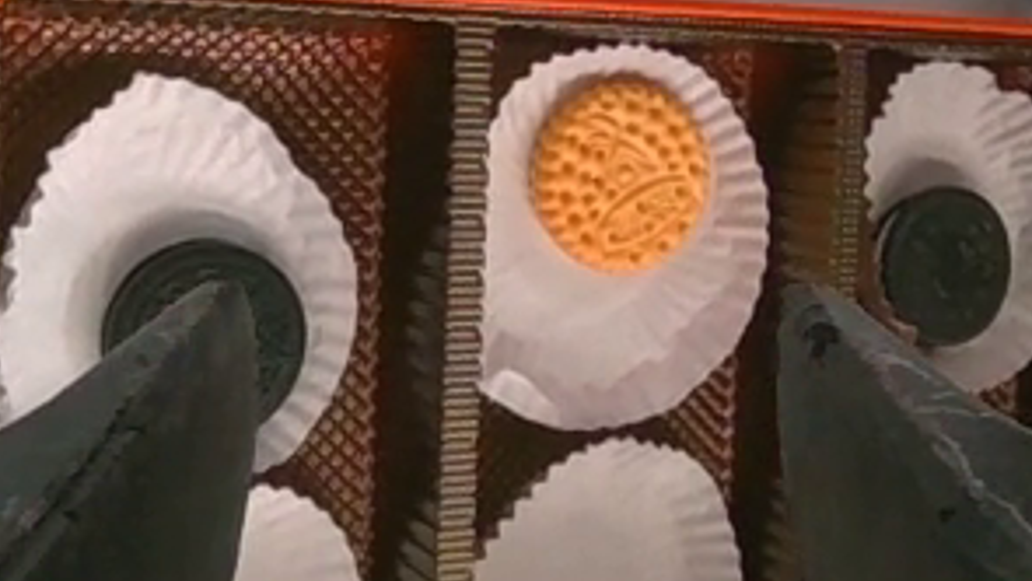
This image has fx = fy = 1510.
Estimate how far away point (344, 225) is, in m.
0.358
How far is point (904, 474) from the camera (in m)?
0.096
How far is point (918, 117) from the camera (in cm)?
42.5
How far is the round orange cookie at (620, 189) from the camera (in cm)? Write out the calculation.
Real size ≈ 4.9 cm
Edge pixels: (620, 78), (620, 271)
Apparent size = 271 - 78 = 193 px
Depth = focal length * real size / apparent size = 1510 * 4.9 / 193 = 38.3 cm
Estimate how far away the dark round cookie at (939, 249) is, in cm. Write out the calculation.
Real size ≈ 4.5 cm
Edge pixels: (922, 195), (969, 338)
Apparent size = sqrt((969 - 922)^2 + (338 - 195)^2) = 151 px
Depth = focal length * real size / apparent size = 1510 * 4.5 / 151 = 45.0 cm
